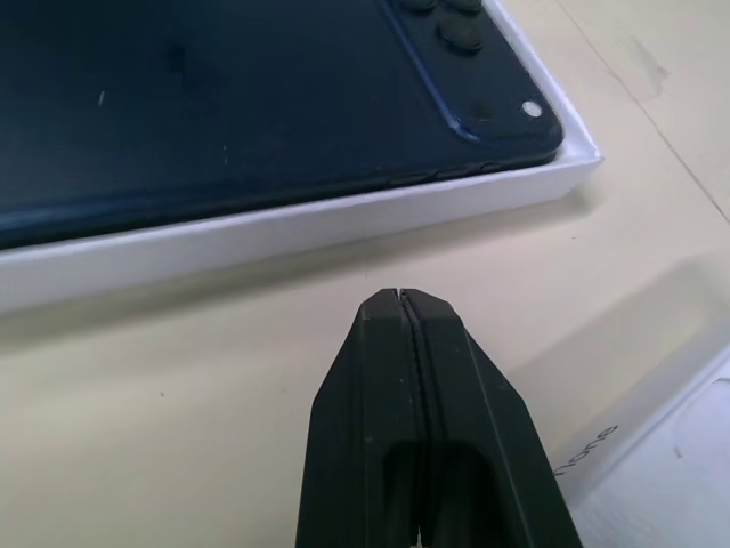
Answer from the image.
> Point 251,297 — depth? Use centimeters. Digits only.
11.1
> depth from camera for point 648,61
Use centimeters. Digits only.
22.6
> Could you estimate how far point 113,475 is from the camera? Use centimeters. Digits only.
8.7
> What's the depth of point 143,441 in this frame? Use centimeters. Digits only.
9.1
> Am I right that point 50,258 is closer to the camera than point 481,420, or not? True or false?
false
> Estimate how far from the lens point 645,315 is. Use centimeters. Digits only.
14.6
